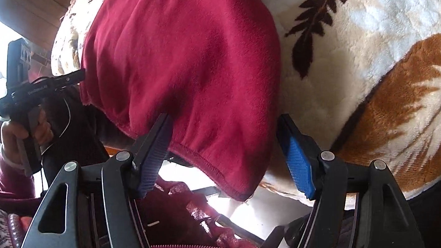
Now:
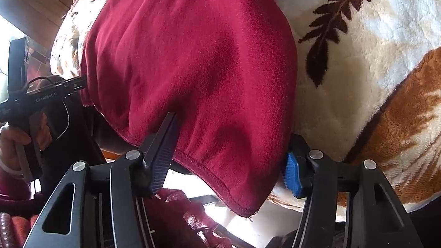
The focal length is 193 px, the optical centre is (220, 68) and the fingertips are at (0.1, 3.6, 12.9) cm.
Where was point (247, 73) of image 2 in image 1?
[236, 68]
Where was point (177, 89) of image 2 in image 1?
[173, 84]
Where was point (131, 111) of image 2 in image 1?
[131, 107]
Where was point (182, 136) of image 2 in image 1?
[179, 128]
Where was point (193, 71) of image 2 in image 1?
[187, 67]
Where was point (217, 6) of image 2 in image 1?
[207, 4]
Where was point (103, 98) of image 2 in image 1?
[104, 97]
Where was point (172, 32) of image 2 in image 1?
[166, 30]
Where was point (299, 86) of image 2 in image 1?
[285, 78]
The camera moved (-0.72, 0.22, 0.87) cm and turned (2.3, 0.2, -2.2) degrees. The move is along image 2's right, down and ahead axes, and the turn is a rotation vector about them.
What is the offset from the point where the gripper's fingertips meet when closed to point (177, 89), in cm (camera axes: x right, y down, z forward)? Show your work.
Same point in image 1: (173, 84)
Lens distortion: small
Without the rotation = (173, 84) rotated by (-2.3, -0.2, 2.2) degrees = (171, 90)
Shift in x = 171 - 177 = -6 px, too small to triangulate
Depth ~ 14.4 cm
Right of the camera = (x - centre x) * depth / focal length = (177 - 220) * 14.4 / 193 = -3.2 cm
Down from the camera = (y - centre y) * depth / focal length = (89 - 68) * 14.4 / 193 = 1.6 cm
From the fingertips = (right, down, depth) - fingertips = (-3.2, 1.6, 14.4) - (0.1, 3.6, 12.9) = (-3.3, -2.0, 1.5) cm
Between the fingers? no
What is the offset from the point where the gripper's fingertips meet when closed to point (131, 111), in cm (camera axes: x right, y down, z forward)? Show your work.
Same point in image 1: (131, 107)
Lens distortion: too large to triangulate
Depth ~ 16.5 cm
Right of the camera ~ -8.4 cm
Down from the camera ~ 4.1 cm
From the fingertips = (right, down, depth) - fingertips = (-8.4, 4.1, 16.5) - (0.1, 3.6, 12.9) = (-8.5, 0.5, 3.6) cm
Between the fingers? no
